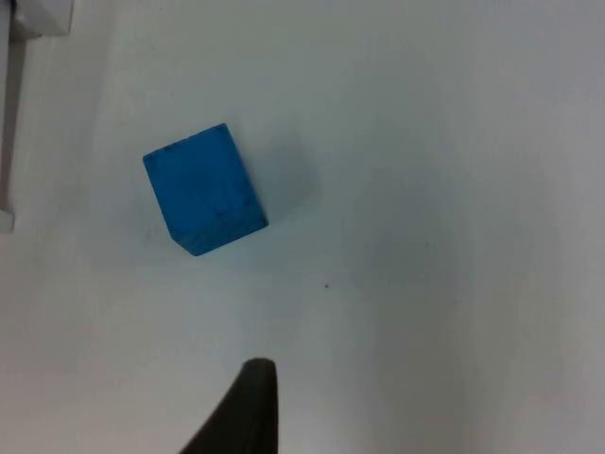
depth from camera for the block @ x=203, y=189
(Unit: inches) Answer in JSON.
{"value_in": 11.9}

Point x=132, y=154 is less than 31 in from camera, true? Answer in JSON.
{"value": true}

what is distance of point x=237, y=116 to the camera
(Unit: inches) Answer in JSON.
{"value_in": 14.5}

From the camera's viewpoint, is point x=218, y=171 closer in than point x=337, y=55? Answer in JSON.
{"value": true}

